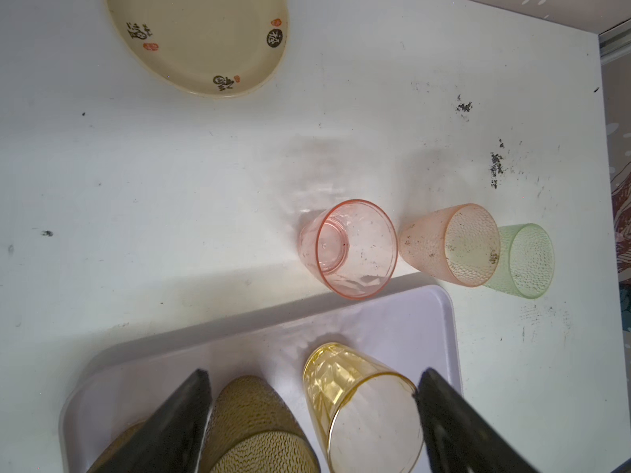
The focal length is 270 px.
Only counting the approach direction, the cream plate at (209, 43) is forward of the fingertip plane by 0.231 meters.
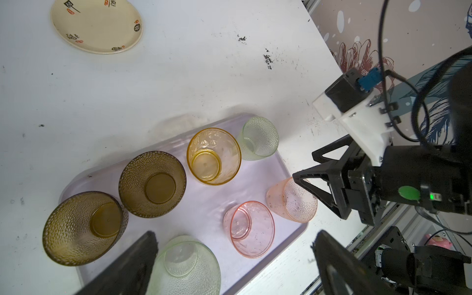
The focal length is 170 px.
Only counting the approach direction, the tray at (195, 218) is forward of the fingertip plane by 0.148 meters.
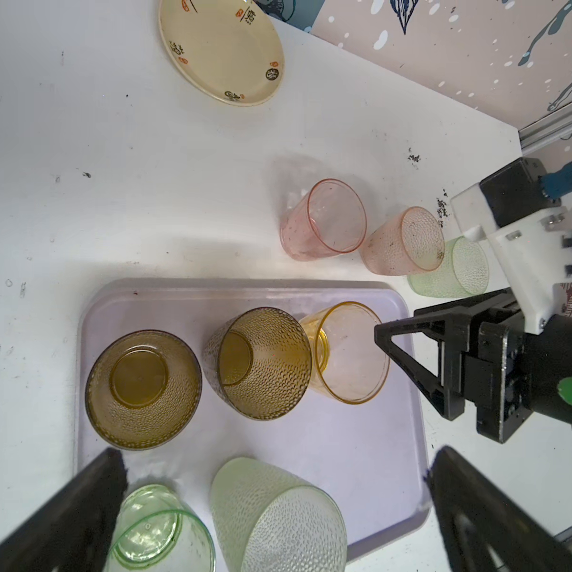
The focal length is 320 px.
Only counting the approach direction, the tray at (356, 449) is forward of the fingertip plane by 0.187 meters.
